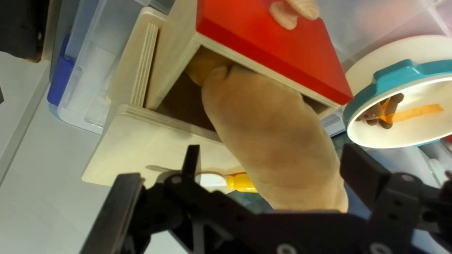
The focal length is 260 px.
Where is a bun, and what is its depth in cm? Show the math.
Location: (275, 141)
Edge pixels: (242, 167), (316, 114)
Size in pixels = sqrt((316 - 242)^2 + (167 - 114)^2) = 91 px
Physical size ≈ 5.6 cm
Distance = focal length * physical size / size in pixels = 260 * 5.6 / 91 = 16.0 cm
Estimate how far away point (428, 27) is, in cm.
24.1
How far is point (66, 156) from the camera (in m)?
1.055
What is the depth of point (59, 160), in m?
1.033
